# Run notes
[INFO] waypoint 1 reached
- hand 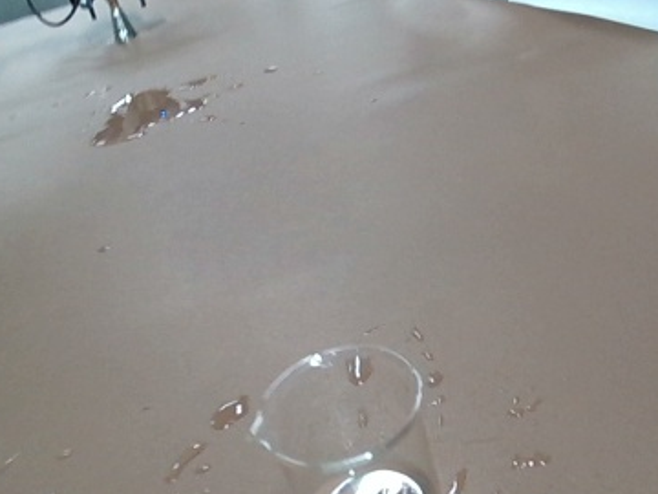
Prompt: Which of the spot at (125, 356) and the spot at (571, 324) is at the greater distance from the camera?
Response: the spot at (125, 356)

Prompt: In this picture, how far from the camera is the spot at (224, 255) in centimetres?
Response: 44 cm

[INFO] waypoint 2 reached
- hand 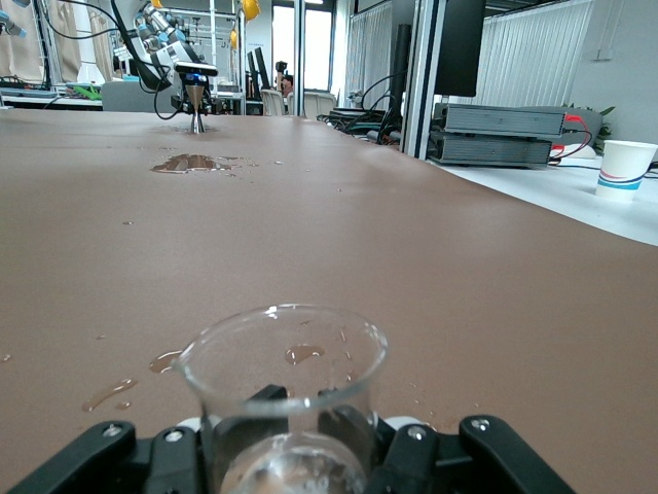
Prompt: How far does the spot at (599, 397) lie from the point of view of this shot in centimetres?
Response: 18 cm

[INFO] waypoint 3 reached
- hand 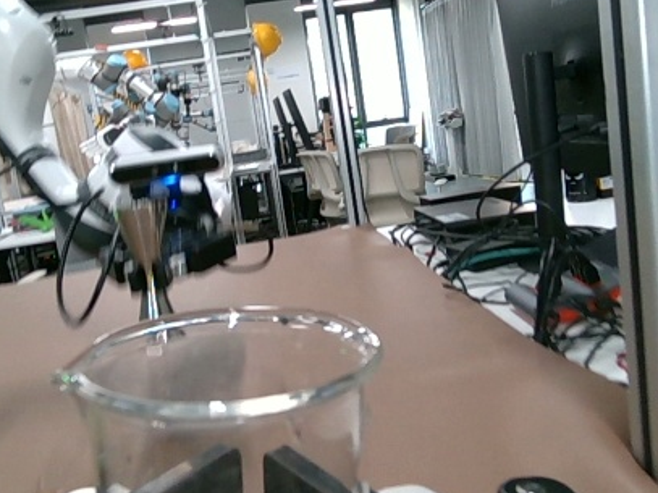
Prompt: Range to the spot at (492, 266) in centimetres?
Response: 104 cm

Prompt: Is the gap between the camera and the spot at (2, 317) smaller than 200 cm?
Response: yes

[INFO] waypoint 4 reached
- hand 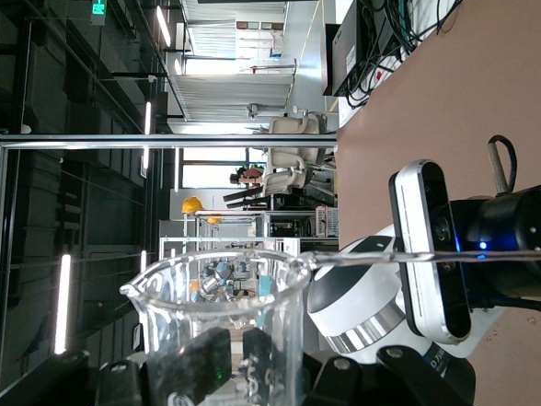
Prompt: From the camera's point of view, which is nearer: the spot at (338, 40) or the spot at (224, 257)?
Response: the spot at (224, 257)

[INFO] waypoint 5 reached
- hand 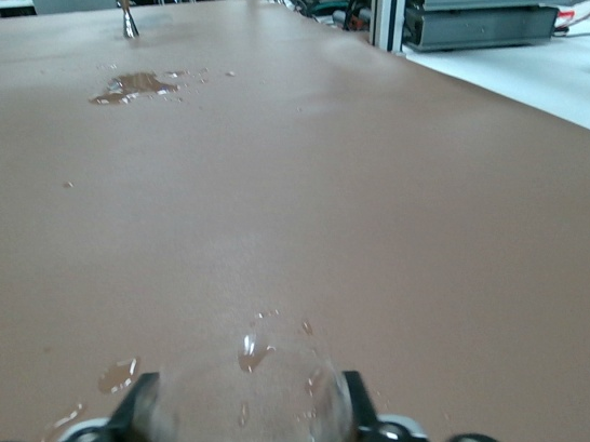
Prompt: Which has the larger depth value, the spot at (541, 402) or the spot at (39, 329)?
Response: the spot at (39, 329)

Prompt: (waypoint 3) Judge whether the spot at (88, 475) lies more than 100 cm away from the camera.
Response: no

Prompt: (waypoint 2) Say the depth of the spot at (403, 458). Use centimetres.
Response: 11 cm

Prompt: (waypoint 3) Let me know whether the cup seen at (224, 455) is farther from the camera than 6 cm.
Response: yes

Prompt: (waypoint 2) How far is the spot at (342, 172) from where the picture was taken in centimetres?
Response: 64 cm

